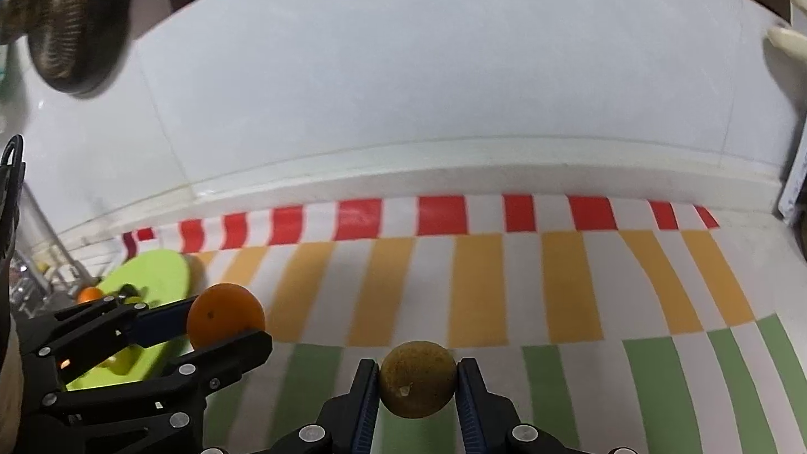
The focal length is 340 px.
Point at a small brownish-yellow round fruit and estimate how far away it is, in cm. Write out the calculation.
Location: (417, 379)
Endpoints: (418, 340), (418, 419)
Span in pixels = 419 − 340 = 79 px
Physical span ≈ 2.7 cm
Depth = focal length × physical span / span in pixels = 340 × 2.7 / 79 = 11.6 cm
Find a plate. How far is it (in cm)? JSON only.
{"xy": [151, 273], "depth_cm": 29.0}
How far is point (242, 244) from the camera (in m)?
0.32
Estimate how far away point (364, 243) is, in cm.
28.9
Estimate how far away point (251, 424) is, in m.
0.18
